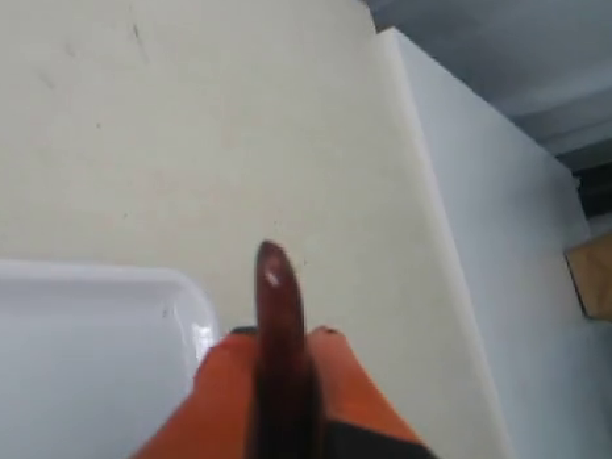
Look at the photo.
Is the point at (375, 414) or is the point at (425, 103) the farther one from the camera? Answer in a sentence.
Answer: For the point at (375, 414) versus the point at (425, 103), the deeper object is the point at (425, 103).
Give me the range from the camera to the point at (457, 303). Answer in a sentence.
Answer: Judging by eye, the point at (457, 303) is 26.2 in from the camera.
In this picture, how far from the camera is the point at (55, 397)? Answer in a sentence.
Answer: In camera coordinates, the point at (55, 397) has a depth of 8.9 in.
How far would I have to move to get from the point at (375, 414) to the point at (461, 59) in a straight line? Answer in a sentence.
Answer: Taking depth into account, the point at (375, 414) and the point at (461, 59) are 39.2 in apart.
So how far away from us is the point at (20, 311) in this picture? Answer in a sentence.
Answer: The distance from the camera to the point at (20, 311) is 8.8 in.
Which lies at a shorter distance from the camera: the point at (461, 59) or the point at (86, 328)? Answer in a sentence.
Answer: The point at (461, 59) and the point at (86, 328) differ in depth, and the closer of them is the point at (86, 328).
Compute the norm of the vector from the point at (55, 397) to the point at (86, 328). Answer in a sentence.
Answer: Taking depth into account, the point at (55, 397) and the point at (86, 328) are 1.1 in apart.
